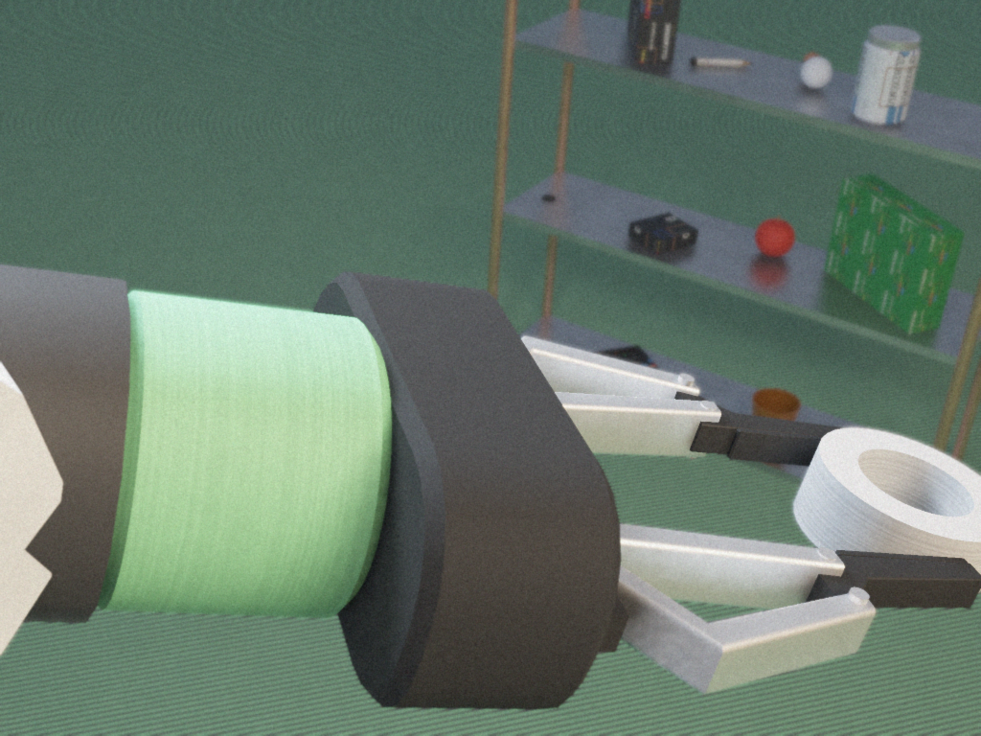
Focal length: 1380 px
Please tell me the depth of the point at column 438, row 38 as seen from the camera. Answer in a sentence. The distance between the lens and the point at column 438, row 38 is 398.1cm.
So how far away from us is the point at column 580, row 734 in this picture? Answer in a sentence. Along the camera's viewing axis, the point at column 580, row 734 is 172.9cm out.
Depth reading at the point at column 568, row 606? Answer in a sentence. Measured from the camera, the point at column 568, row 606 is 26.9cm away.
Now find how far the point at column 817, row 172 is from the point at column 9, row 457. Answer in a sentence. From the point at column 9, row 457 to the point at column 817, row 172 it is 321.5cm.
For this image, determine the depth of the point at column 9, row 457. Answer in a sentence. In camera coordinates, the point at column 9, row 457 has a depth of 24.5cm.
closest to cam between the point at column 817, row 172 and the point at column 969, row 564? Answer in a sentence. Looking at the point at column 817, row 172 and the point at column 969, row 564, the camera sits closer to the point at column 969, row 564.
Camera-to-point at column 760, row 597 range? Answer in a sentence. The point at column 760, row 597 lies at roughly 31.9cm from the camera.
